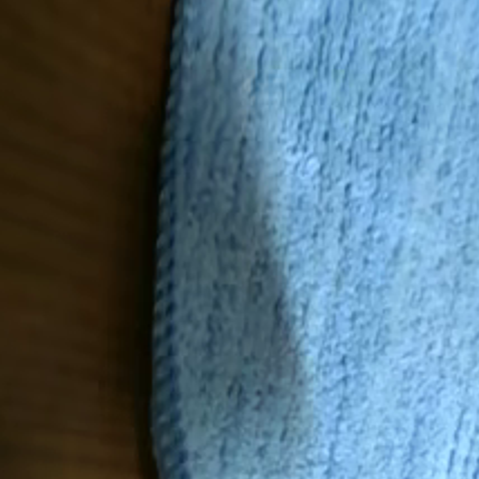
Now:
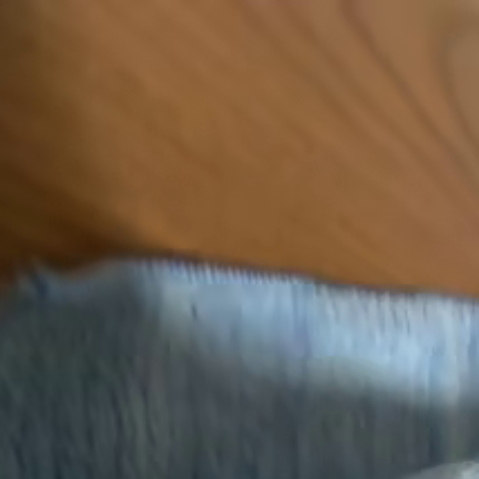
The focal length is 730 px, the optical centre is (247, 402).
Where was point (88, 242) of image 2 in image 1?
out of view
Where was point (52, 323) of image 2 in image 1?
out of view
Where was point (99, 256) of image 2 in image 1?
out of view
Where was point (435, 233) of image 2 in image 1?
out of view
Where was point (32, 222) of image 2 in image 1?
out of view
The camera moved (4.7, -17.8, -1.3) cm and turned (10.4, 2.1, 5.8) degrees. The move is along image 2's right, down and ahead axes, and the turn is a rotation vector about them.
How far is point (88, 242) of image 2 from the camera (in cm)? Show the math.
In image 1: out of view, so can't triangulate
Depth ≈ 15.2 cm
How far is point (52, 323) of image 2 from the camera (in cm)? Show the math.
In image 1: out of view, so can't triangulate
Depth ≈ 14.2 cm
